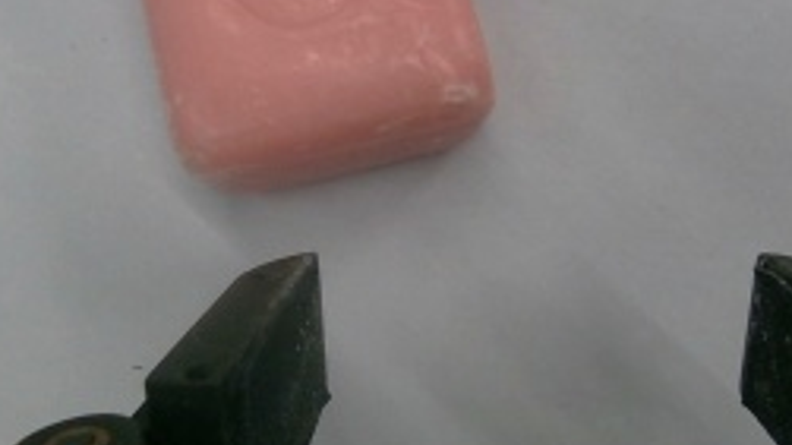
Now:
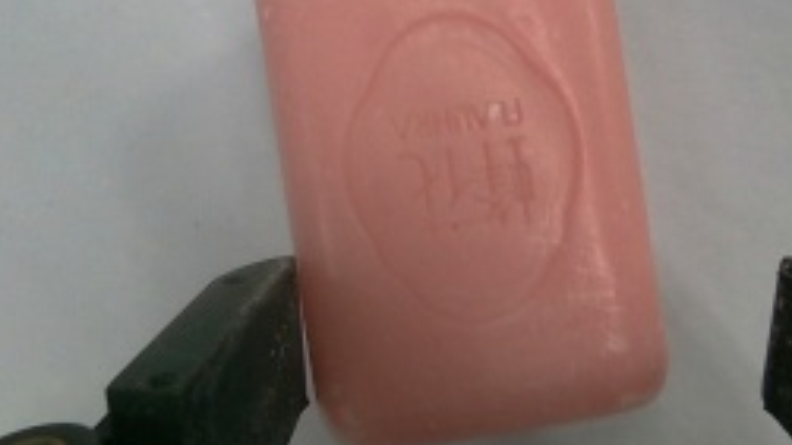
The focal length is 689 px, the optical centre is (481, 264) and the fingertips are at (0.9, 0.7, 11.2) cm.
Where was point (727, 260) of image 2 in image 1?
[564, 43]
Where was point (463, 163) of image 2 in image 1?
out of view
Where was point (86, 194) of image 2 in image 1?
out of view
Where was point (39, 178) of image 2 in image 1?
out of view
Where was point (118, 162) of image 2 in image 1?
out of view
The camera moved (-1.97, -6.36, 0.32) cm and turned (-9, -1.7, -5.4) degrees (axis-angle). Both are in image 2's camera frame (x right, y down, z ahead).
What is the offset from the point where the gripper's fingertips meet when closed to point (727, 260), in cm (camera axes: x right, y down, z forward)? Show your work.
In image 1: (564, 43)
Lens distortion: small
Without the rotation = (564, 43) rotated by (9, 1.7, 5.4) degrees = (618, -74)
Disparity in y = -74 - 260 = -334 px
Pixels from centre = -74 - 264 = -338 px
Depth = (focal length * move down - pixels from centre * move ahead) / disparity = (689 * (-6.36) - (-338) * 0.32) / (-334) = (-4382.04 - (-108.16)) / (-334) = -4273.88 / (-334) = 12.8 cm
Right of the camera = (x - centre x) * depth / focal length = (727 - 481) * 12.8 / 689 = 4.6 cm
Down from the camera = (y - centre y) * depth / focal length = (260 - 264) * 12.8 / 689 = -0.1 cm
From the fingertips = (right, down, depth) - fingertips = (4.6, -0.1, 12.8) - (0.9, 0.7, 11.2) = (3.7, -0.8, 1.6) cm
Between the fingers? no
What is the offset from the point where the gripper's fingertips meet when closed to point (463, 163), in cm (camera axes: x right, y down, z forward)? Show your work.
In image 1: out of view, so can't triangulate
Depth by eye: about 9.6 cm
Right of the camera = (x - centre x) * depth / focal length = (463 - 481) * 9.6 / 689 = -0.3 cm
Down from the camera = (y - centre y) * depth / focal length = (163 - 264) * 9.6 / 689 = -1.4 cm
From the fingertips = (right, down, depth) - fingertips = (-0.3, -1.4, 9.6) - (0.9, 0.7, 11.2) = (-1.2, -2.1, -1.6) cm
Between the fingers? no
